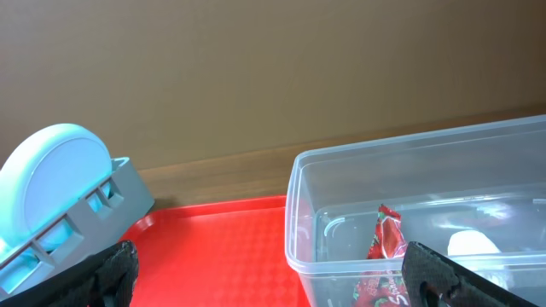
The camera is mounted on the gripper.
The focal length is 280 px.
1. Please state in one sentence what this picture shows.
The picture shows a clear plastic container holding a red packet and a white object, beside a grey rack with pale rounded items, with dark gripper fingers visible at the bottom edge.
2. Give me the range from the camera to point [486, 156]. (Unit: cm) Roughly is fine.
32
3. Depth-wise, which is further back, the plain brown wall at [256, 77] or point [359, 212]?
plain brown wall at [256, 77]
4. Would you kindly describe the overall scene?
A transparent plastic container with a red patterned packet and a white object inside stands on the right, while a grey slotted rack holding pale, rounded items is on the left. A bright red surface lies between them, and a plain brown backdrop fills the upper part of the view. Dark gripper fingers are visible along the bottom edge.
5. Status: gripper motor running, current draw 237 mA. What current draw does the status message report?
The reported current draw is 237 mA.
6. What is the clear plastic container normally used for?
It is normally used for storing or holding items.
